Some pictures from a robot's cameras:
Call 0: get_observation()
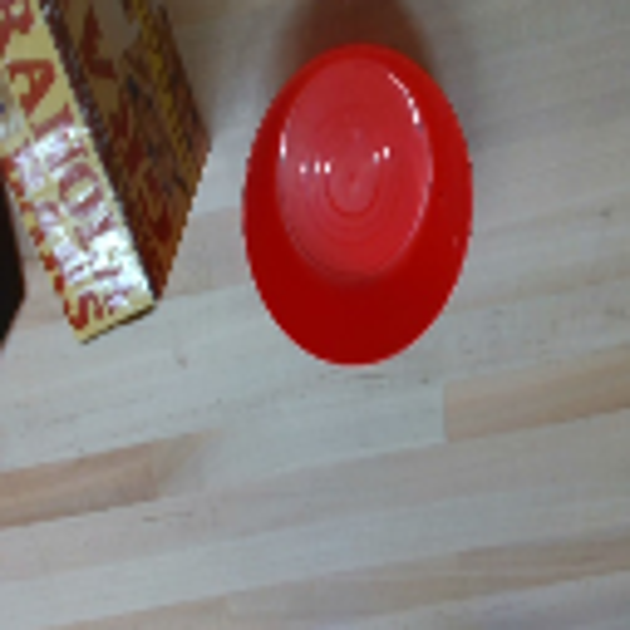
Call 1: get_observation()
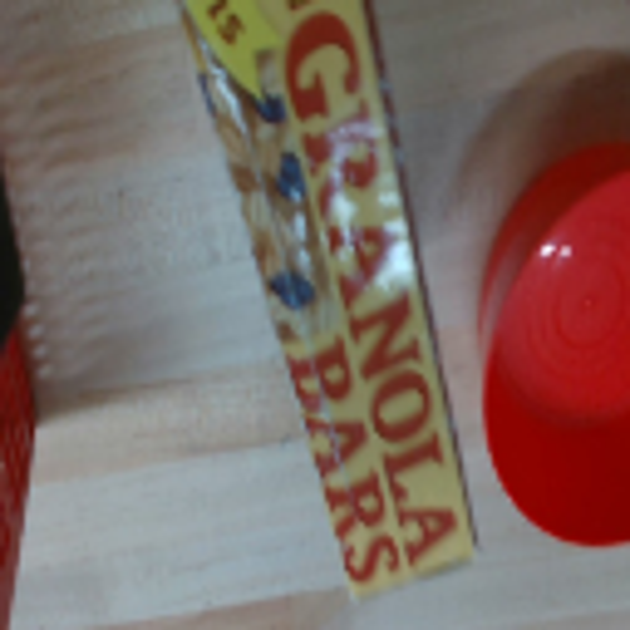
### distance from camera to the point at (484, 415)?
24.8 centimetres

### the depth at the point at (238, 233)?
25.5 centimetres

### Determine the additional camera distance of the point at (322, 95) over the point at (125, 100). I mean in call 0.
8.0 centimetres

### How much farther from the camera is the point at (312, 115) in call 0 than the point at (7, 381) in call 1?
7.5 centimetres

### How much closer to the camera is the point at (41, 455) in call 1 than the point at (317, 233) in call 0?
5.0 centimetres

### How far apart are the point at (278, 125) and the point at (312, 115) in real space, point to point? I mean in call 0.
1.9 centimetres

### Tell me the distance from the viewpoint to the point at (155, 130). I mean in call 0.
26.2 centimetres

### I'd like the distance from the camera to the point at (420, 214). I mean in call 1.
25.4 centimetres

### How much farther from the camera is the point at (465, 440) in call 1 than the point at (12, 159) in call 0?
8.2 centimetres

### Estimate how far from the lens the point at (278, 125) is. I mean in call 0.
31.6 centimetres

